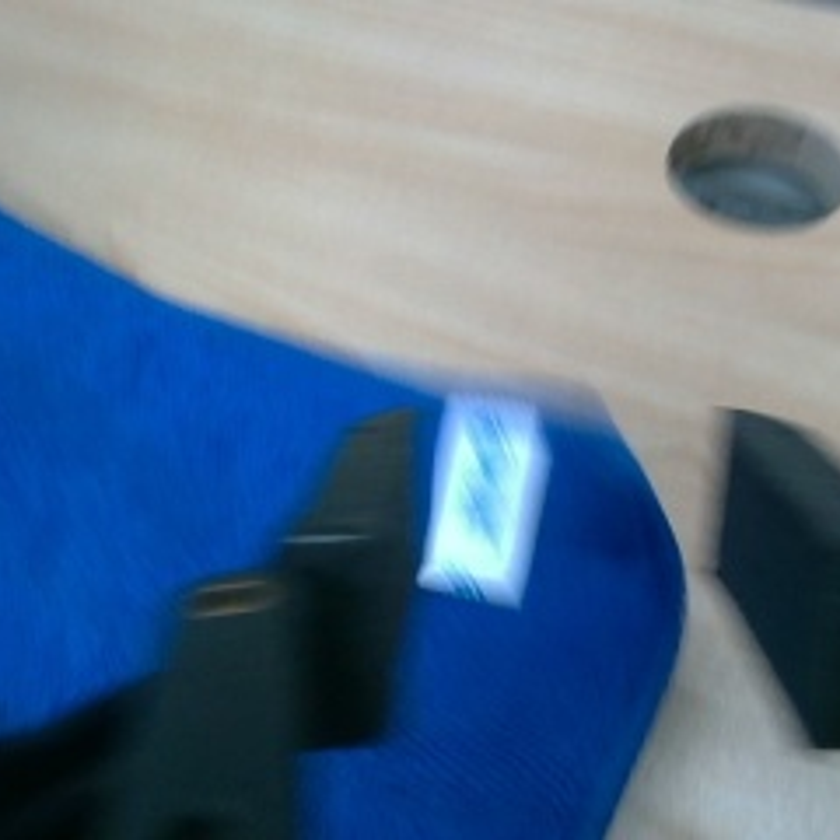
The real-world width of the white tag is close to 0.9 inches.
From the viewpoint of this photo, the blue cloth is 6.6 inches away.
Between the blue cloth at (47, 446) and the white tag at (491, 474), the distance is 3.9 inches.
